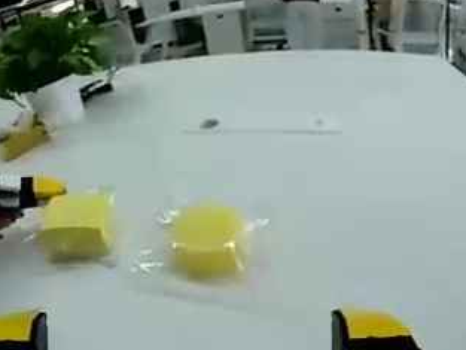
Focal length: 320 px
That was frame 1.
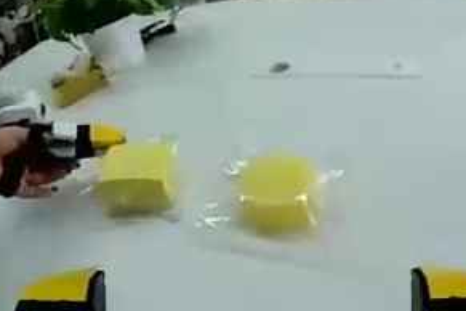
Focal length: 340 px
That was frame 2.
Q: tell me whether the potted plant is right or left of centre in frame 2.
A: Left.
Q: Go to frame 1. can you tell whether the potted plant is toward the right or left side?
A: Left.
